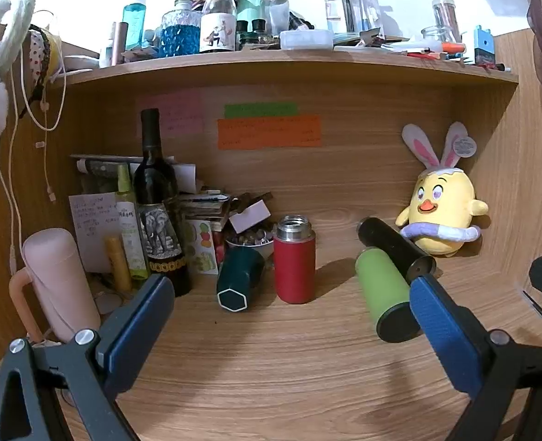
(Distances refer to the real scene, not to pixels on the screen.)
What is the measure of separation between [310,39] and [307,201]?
366mm

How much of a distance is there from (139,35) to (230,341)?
51.3 cm

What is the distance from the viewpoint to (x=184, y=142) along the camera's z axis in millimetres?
550

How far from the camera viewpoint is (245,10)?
15.56 inches

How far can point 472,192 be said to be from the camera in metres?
0.448

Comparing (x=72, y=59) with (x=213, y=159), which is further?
(x=213, y=159)

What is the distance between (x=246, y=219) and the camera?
1.727 ft

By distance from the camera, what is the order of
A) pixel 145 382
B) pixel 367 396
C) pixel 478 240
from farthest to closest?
pixel 478 240 > pixel 145 382 > pixel 367 396

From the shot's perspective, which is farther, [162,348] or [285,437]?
[162,348]

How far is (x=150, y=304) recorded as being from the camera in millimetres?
91

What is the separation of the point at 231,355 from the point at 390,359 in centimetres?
19.5

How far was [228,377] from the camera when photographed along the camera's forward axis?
29.1 centimetres

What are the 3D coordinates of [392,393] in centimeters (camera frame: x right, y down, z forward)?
(12.6, 19.0, 24.4)

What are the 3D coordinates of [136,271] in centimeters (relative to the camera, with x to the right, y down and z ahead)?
(-23.6, 9.3, 45.3)

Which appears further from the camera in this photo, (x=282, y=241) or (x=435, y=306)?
(x=282, y=241)

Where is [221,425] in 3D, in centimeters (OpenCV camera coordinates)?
(-5.3, 20.5, 22.6)

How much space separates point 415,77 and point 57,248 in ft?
2.000

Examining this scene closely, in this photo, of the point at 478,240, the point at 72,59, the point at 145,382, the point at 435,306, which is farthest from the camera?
the point at 478,240

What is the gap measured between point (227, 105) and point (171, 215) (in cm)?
25.9

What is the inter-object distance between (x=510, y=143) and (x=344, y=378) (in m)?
0.475

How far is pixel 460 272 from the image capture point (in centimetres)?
44.2

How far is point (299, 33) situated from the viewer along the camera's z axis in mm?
277

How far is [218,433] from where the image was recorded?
0.216 m
